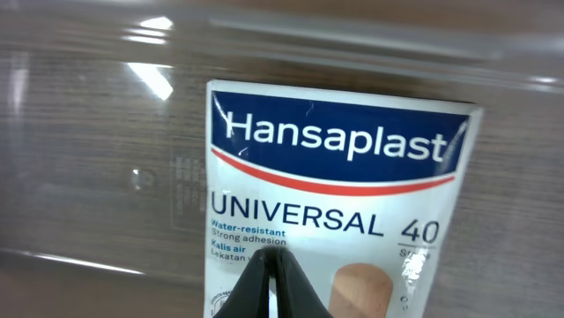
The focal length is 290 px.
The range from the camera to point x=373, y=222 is 89 mm.
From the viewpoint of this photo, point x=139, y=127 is 136 mm away.
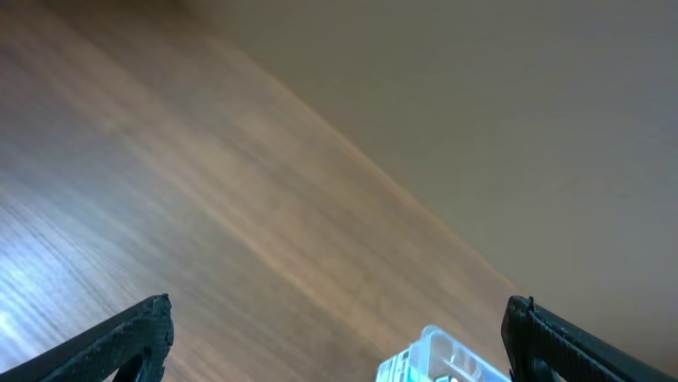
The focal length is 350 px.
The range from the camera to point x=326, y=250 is 497 mm.
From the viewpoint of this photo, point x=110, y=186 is 371 mm away.
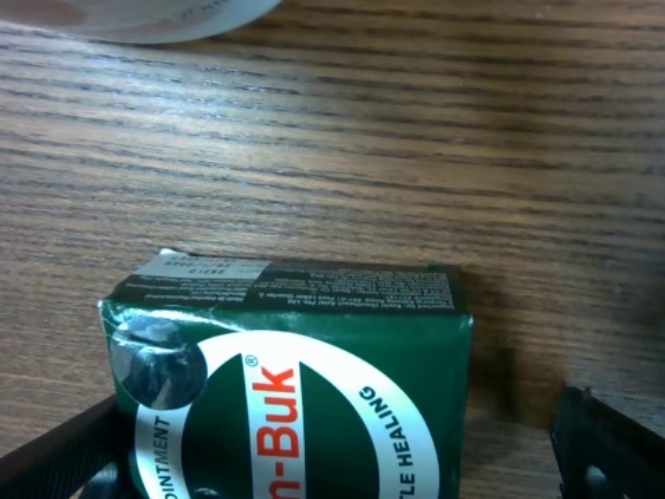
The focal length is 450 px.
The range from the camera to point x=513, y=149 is 83 mm.
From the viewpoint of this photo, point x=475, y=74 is 80 mm away.
